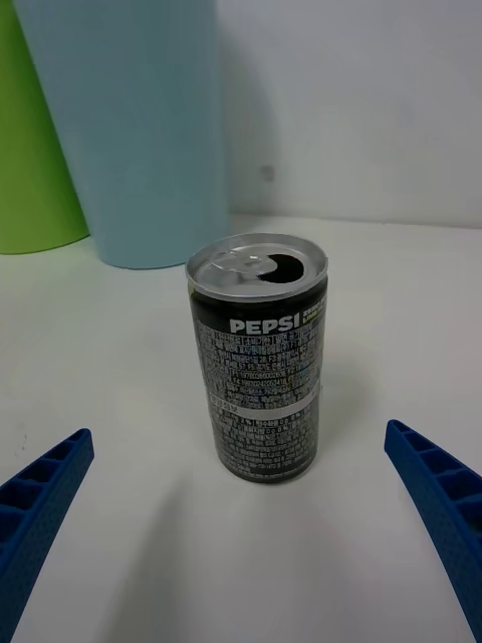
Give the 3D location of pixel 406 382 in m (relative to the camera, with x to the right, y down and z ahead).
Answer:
(0.098, 0.033, 0.228)

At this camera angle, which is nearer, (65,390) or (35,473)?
(35,473)

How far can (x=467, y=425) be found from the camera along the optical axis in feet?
0.656

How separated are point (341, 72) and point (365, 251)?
170 mm

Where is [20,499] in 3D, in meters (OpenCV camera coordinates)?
(-0.059, 0.048, 0.107)

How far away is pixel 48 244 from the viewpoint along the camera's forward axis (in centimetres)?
43.5

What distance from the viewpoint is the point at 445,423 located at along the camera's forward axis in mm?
201

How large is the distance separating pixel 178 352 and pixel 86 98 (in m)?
0.205

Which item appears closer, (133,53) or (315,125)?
(133,53)

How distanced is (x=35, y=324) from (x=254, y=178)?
28.6 centimetres

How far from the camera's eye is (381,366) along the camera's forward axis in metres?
0.241

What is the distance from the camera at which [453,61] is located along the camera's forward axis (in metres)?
0.335

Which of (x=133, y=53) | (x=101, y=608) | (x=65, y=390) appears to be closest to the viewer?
(x=101, y=608)

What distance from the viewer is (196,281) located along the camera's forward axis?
0.446 ft

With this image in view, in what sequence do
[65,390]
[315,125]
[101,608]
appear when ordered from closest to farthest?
[101,608], [65,390], [315,125]

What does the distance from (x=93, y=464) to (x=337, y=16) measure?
0.408 m

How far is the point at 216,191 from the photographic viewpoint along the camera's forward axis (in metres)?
0.375

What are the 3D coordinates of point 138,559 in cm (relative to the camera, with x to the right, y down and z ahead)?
(-4.0, 9.5, 15.9)

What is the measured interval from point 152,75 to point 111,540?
0.994ft

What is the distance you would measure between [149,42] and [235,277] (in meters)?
0.240

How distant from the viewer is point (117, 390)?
24.2cm

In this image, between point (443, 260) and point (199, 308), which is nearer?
point (199, 308)

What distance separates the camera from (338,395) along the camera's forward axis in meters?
0.224
